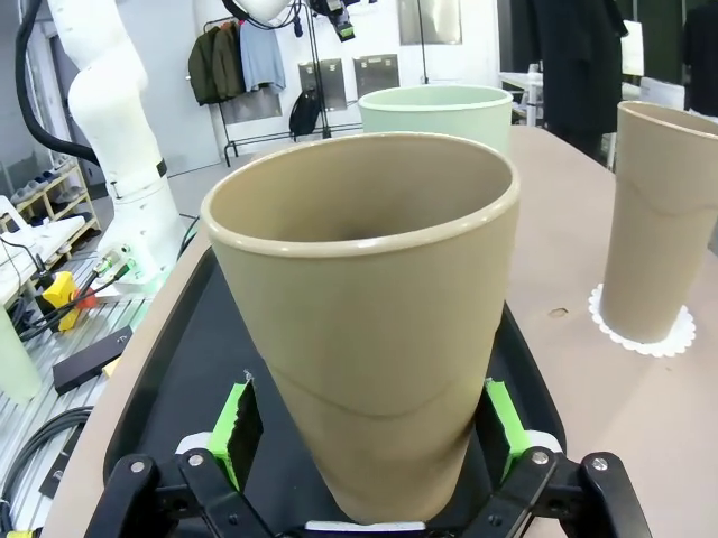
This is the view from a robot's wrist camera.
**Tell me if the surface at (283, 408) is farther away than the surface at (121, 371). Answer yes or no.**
no

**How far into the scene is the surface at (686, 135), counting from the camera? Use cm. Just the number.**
15

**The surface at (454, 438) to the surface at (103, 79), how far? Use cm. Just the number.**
64

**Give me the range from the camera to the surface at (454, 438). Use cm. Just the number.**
12

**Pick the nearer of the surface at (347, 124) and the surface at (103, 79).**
surface at (103, 79)

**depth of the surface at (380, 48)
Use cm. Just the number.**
340

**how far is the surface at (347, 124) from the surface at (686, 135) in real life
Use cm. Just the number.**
397

